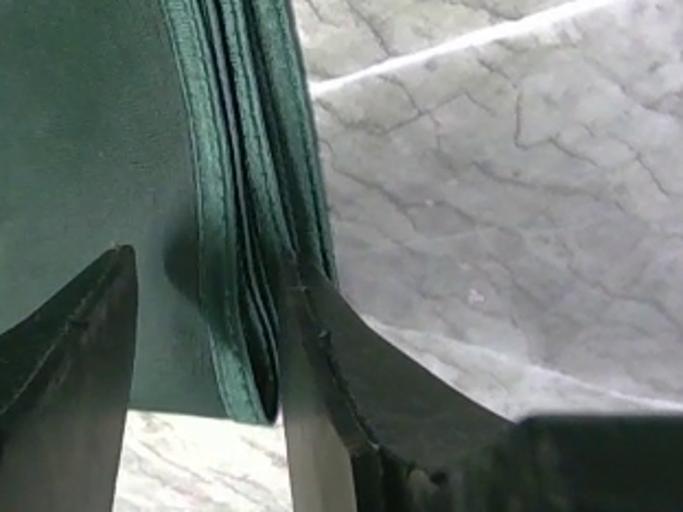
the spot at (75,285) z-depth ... 12.2 centimetres
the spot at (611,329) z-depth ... 16.1 centimetres
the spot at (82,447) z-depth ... 10.5 centimetres
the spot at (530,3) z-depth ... 12.5 centimetres
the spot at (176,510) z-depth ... 23.6 centimetres
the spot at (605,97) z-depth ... 13.3 centimetres
